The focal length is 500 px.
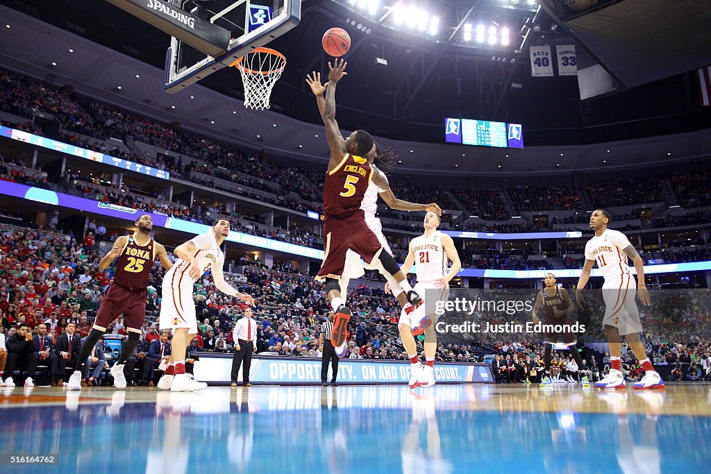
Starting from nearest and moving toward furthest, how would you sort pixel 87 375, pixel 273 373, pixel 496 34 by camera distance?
pixel 87 375 → pixel 273 373 → pixel 496 34

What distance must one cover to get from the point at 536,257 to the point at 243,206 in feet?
77.2

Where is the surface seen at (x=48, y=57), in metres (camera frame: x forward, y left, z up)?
(25.44, 15.68, 9.20)

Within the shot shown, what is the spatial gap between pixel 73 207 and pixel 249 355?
1787 cm

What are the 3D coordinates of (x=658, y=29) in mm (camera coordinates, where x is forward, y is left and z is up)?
(8500, -5179, 3548)

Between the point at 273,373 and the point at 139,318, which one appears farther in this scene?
the point at 273,373

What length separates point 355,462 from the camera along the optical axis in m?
1.31

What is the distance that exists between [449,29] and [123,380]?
30083 millimetres

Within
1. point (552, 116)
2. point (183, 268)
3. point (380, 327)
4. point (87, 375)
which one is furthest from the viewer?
point (552, 116)

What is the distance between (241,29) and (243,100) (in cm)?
2335

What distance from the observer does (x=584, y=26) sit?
28.8 ft

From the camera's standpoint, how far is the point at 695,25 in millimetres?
8312

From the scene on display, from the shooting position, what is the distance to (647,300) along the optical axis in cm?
576

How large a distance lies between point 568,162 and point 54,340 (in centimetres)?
3892

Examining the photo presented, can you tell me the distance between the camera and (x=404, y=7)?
2962 centimetres

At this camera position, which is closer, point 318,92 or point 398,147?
point 318,92

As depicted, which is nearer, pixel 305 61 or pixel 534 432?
pixel 534 432

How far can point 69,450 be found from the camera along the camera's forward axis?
1459 mm

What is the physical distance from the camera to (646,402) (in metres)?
3.44

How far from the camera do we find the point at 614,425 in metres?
2.04

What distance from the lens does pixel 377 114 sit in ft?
117

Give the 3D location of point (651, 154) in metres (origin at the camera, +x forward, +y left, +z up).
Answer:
(38.56, -22.96, 6.41)

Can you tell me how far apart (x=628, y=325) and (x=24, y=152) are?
28.5 m
